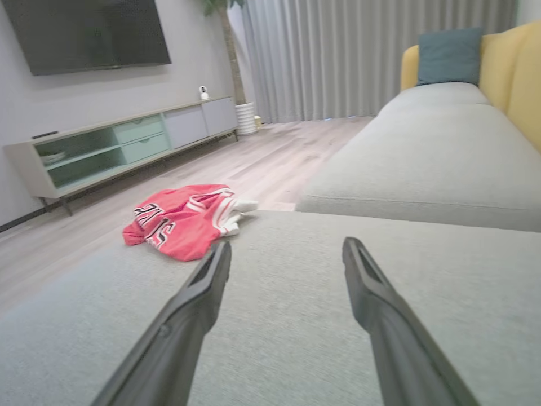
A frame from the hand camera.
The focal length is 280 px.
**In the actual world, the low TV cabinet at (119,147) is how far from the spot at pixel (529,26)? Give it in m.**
2.50 m.

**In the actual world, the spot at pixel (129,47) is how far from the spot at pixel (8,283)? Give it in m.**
2.09 m.

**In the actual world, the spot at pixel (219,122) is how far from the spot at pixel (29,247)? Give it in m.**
2.06 m.

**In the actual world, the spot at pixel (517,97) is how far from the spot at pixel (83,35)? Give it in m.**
2.72 m.

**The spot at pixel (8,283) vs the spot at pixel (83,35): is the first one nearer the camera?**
Yes.

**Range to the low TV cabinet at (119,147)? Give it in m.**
2.17 m.

